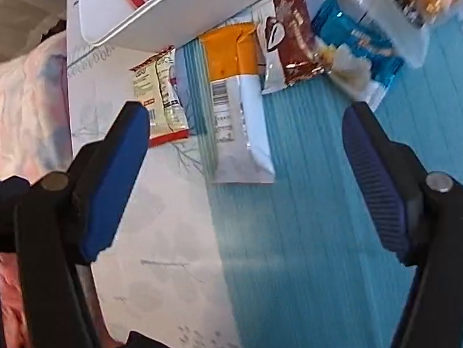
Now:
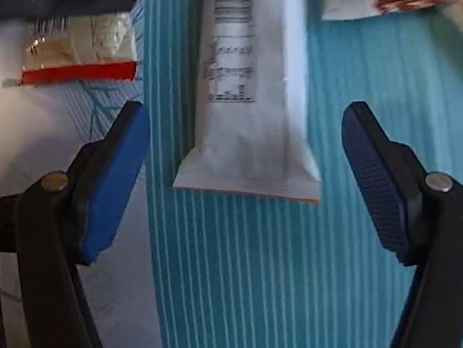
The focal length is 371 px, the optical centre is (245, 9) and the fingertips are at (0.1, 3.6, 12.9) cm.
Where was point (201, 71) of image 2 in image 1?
[214, 129]
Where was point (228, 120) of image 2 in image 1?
[226, 150]
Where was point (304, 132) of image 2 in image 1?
[267, 150]
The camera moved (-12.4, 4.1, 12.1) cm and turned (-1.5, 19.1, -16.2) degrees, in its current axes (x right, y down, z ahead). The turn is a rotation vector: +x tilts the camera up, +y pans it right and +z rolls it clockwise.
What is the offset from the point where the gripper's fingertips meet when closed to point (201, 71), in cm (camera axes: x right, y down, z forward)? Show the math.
Match in image 1: (214, 129)
Lens distortion: small
Corrected for the turn = (214, 129) rotated by (1.5, -19.1, 16.2) degrees = (48, 97)
Parallax in x = 48 - 201 = -153 px
Pixels from centre = 48 - 245 = -197 px
Depth = (focal length * move right - pixels from centre * move ahead) / parallax = (371 * (-12.4) - (-197) * 12.1) / (-153) = (-4600.4 - (-2383.7)) / (-153) = -2216.7 / (-153) = 14.5 cm
Right of the camera = (x - centre x) * depth / focal length = (201 - 245) * 14.5 / 371 = -1.7 cm
Down from the camera = (y - centre y) * depth / focal length = (71 - 9) * 14.5 / 371 = 2.4 cm
Offset = (right, down, depth) - fingertips = (-1.7, 2.4, 14.5) - (0.1, 3.6, 12.9) = (-1.8, -1.2, 1.6) cm
Would the fingertips close on that exact spot? no
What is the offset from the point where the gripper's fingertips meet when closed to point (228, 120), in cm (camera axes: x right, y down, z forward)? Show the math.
Match in image 1: (226, 150)
Lens distortion: small
Corrected for the turn = (226, 150) rotated by (1.5, -19.1, 16.2) degrees = (55, 122)
Parallax in x = 55 - 228 = -173 px
Pixels from centre = 55 - 245 = -190 px
Depth = (focal length * move right - pixels from centre * move ahead) / parallax = (371 * (-12.4) - (-190) * 12.1) / (-173) = (-4600.4 - (-2299)) / (-173) = -2301.4 / (-173) = 13.3 cm
Right of the camera = (x - centre x) * depth / focal length = (228 - 245) * 13.3 / 371 = -0.6 cm
Down from the camera = (y - centre y) * depth / focal length = (120 - 9) * 13.3 / 371 = 4.0 cm
Offset = (right, down, depth) - fingertips = (-0.6, 4.0, 13.3) - (0.1, 3.6, 12.9) = (-0.7, 0.4, 0.4) cm
Would the fingertips close on that exact spot? yes
